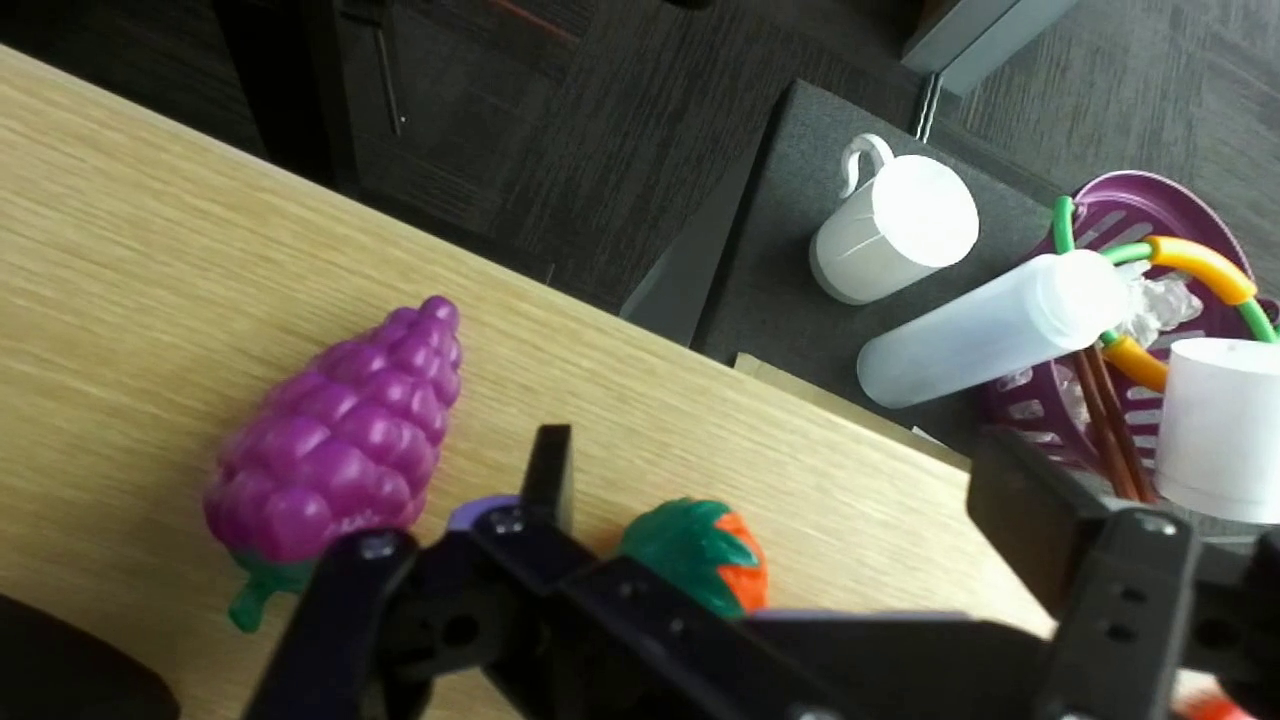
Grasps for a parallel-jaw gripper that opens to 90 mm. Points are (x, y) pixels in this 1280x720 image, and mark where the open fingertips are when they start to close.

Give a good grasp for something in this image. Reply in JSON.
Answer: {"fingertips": [[277, 339], [442, 556]]}

